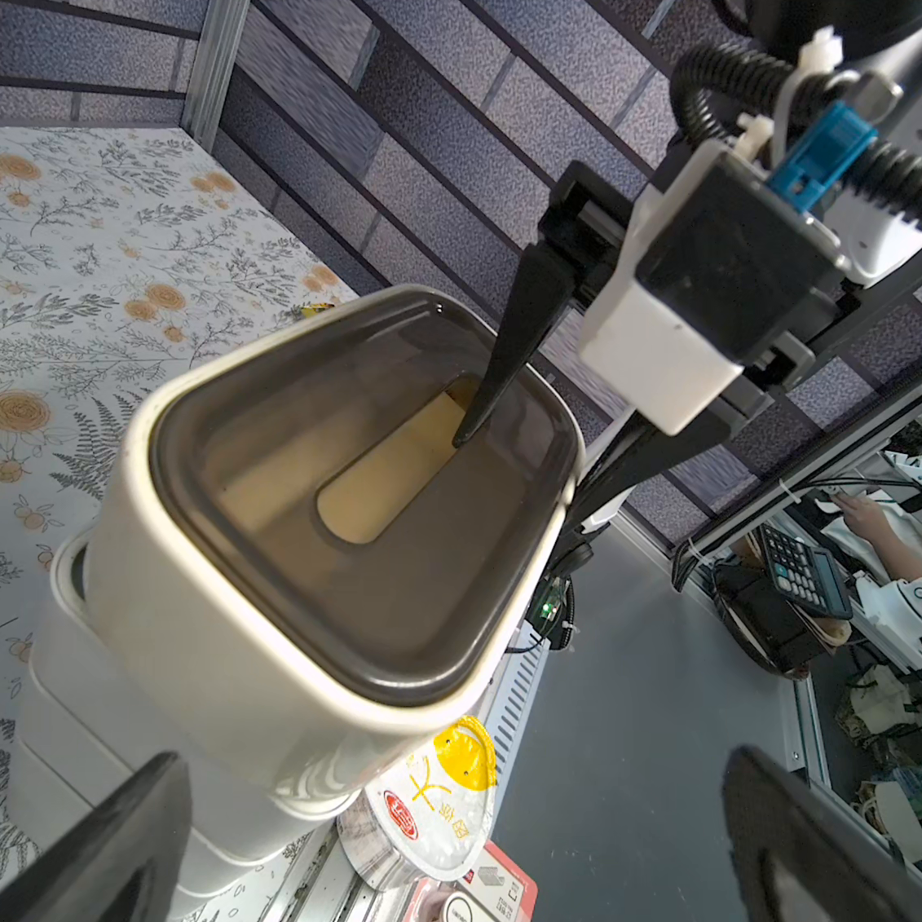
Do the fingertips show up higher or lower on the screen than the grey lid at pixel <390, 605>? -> lower
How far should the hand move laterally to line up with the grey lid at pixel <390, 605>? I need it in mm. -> 16 to the left
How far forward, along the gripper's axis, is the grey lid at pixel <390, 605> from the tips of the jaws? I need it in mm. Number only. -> 57
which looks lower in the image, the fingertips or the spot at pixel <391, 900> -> the spot at pixel <391, 900>
